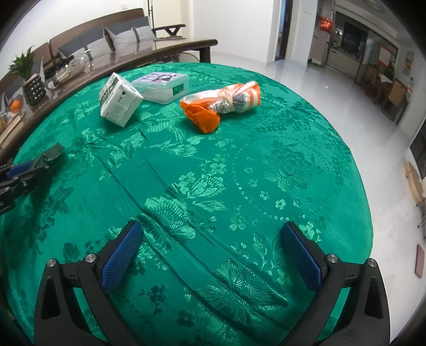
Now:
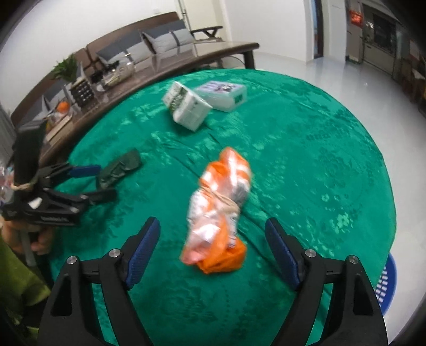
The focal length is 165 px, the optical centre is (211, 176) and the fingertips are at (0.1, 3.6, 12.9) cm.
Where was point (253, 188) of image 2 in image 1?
[180, 194]
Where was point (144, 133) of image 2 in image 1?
[77, 131]
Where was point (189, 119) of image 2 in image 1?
[116, 113]
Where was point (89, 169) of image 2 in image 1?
[22, 167]
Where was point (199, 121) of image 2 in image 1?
[128, 115]
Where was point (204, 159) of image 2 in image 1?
[126, 158]
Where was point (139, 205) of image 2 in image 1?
[60, 216]
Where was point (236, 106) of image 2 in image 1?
[175, 97]
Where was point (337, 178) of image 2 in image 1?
[296, 177]
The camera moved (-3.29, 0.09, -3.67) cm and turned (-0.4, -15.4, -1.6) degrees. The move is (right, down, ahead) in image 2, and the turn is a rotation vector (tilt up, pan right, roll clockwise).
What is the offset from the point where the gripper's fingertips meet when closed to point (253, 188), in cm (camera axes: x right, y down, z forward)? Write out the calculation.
Match in image 1: (180, 194)
Lens distortion: small
With the camera's turn undone = (180, 194) rotated by (0.4, 15.4, 1.6) degrees = (224, 192)
Parallax in x = 224 - 253 = -29 px
Pixels from centre = 224 - 211 = 13 px
Depth = (focal length · move right - pixels from centre · move ahead) / parallax = (165 · (-3.29) - 13 · (-3.67)) / (-29) = (-542.85 - (-47.71)) / (-29) = -495.14 / (-29) = 17.1 cm
Right of the camera ≈ 4.5 cm
Down from the camera ≈ 1.3 cm
From the fingertips = (right, down, depth) - fingertips = (4.5, 1.3, 17.1) - (0.1, 3.6, 12.9) = (4.4, -2.3, 4.2) cm
Between the fingers? no
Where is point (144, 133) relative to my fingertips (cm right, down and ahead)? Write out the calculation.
Match in image 1: (77, 131)
Lens distortion: too large to triangulate
Estimated depth ≈ 28.0 cm
Right of the camera ≈ -12.3 cm
Down from the camera ≈ -8.0 cm
From the fingertips = (right, down, depth) - fingertips = (-12.3, -8.0, 28.0) - (0.1, 3.6, 12.9) = (-12.4, -11.6, 15.1) cm
Between the fingers? no
